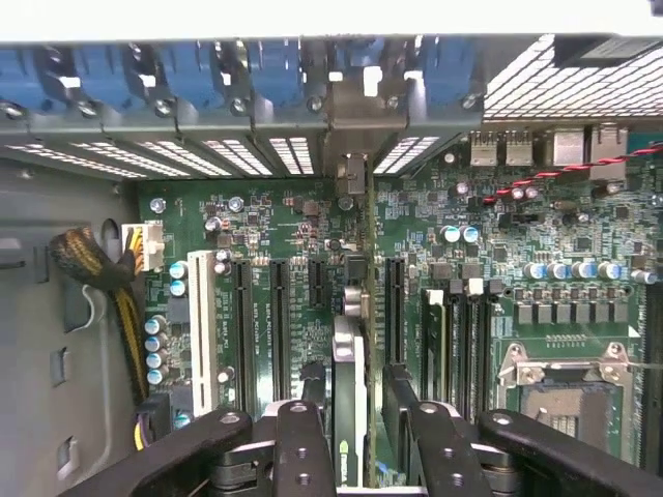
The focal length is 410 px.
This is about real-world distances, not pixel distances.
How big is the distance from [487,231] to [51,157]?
201 mm

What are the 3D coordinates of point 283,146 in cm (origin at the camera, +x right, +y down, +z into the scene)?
(-1.6, -3.5, 13.4)

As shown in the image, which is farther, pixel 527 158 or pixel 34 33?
pixel 527 158

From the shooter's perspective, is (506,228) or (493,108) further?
(506,228)

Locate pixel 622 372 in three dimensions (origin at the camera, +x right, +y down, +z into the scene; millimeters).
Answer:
(161, 66, 223)

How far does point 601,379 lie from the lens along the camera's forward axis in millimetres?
225

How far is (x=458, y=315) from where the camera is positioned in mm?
221

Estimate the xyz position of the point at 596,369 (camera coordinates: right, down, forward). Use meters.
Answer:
(0.147, 0.064, 0.224)

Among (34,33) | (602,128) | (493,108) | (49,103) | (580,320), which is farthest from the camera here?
(580,320)

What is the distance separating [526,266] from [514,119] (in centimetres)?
8.1

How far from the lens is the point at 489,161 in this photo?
0.667 ft

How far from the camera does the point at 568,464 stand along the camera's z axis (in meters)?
0.083

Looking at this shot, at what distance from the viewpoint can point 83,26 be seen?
67mm

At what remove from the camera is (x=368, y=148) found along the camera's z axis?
13.9 cm

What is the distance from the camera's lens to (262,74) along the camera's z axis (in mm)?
96

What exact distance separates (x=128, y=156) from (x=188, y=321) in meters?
0.100

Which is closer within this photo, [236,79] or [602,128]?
[236,79]

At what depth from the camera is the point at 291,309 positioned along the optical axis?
22.2cm

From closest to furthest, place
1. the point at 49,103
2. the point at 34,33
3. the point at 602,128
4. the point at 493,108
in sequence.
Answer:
the point at 34,33 → the point at 49,103 → the point at 493,108 → the point at 602,128

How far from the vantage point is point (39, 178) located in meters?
0.152

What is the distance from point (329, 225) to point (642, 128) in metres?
0.160

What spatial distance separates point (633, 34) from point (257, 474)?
117 mm
